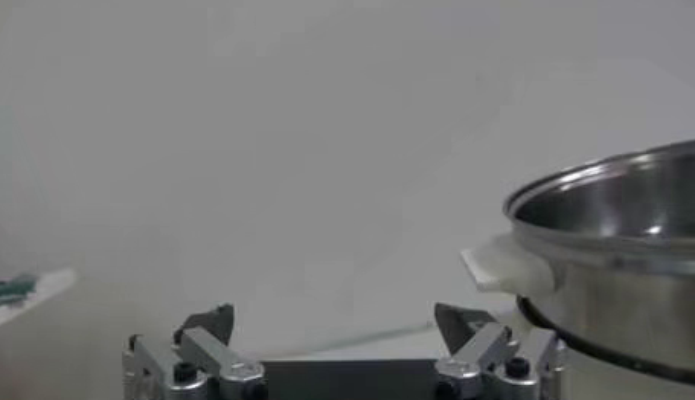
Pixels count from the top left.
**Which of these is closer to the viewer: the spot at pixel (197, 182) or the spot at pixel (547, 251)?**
spot at pixel (547, 251)

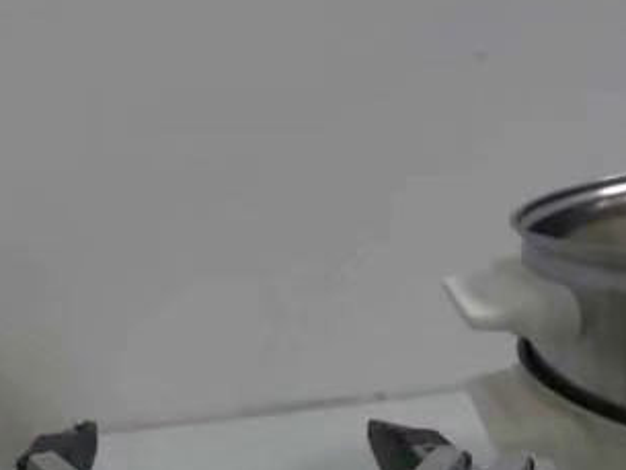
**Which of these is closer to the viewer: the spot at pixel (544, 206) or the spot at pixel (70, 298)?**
spot at pixel (544, 206)

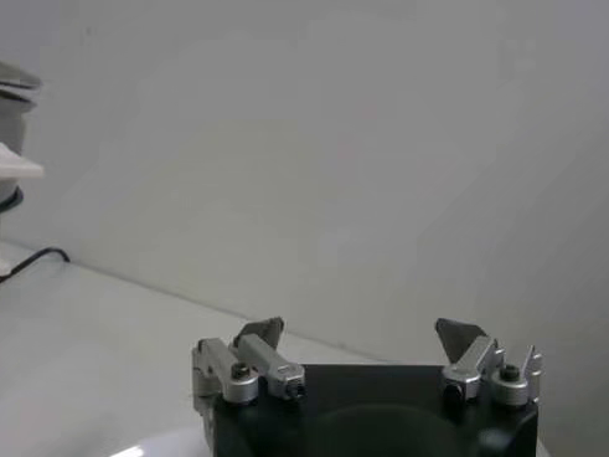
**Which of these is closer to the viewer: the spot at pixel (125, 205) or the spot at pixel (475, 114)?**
spot at pixel (475, 114)

